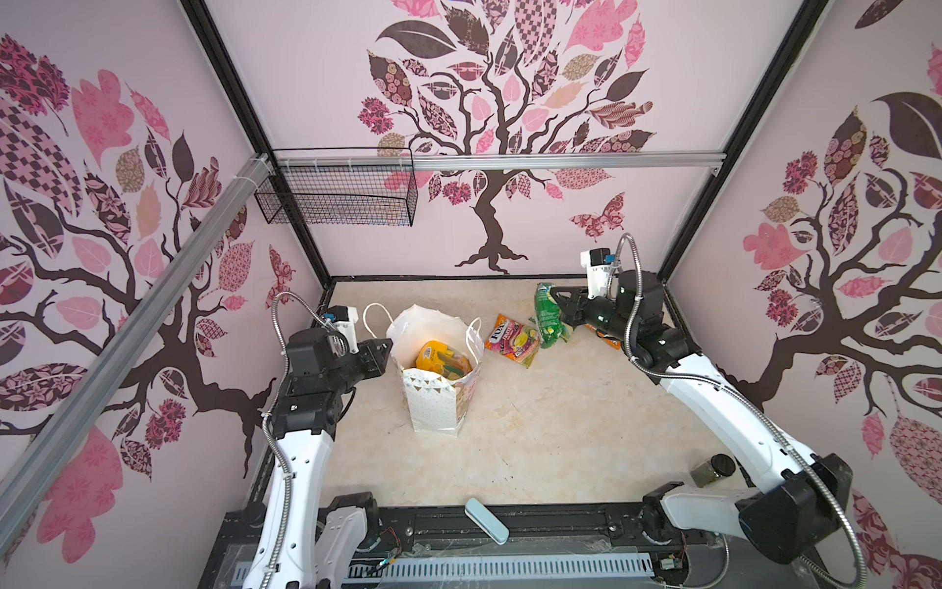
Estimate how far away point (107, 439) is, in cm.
53.8
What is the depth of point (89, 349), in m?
0.511
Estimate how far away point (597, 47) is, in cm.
76.8
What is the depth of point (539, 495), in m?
0.806
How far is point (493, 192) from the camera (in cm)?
104.6
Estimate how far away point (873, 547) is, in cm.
62.9
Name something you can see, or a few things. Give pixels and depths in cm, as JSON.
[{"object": "black wire basket", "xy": [378, 185], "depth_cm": 96.8}]
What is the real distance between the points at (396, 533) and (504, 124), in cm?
97.0
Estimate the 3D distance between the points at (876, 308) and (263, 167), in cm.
127.8
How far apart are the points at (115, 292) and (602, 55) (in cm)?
100.9
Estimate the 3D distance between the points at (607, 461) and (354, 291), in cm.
91.9
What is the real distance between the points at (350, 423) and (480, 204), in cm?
71.2
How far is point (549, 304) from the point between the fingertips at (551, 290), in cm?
2.9
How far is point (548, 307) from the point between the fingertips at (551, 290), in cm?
3.8
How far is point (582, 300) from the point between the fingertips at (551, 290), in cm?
10.7
